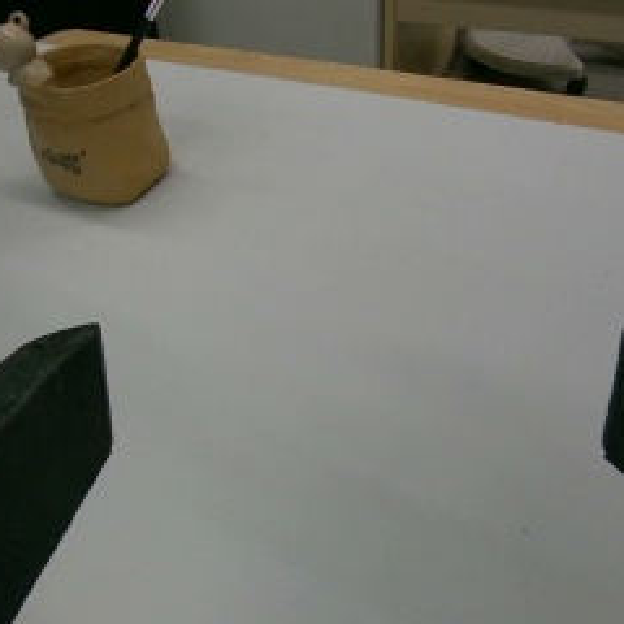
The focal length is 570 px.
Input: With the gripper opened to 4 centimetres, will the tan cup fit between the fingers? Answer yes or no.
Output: no
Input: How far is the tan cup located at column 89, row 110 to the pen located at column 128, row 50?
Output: 4.9 centimetres
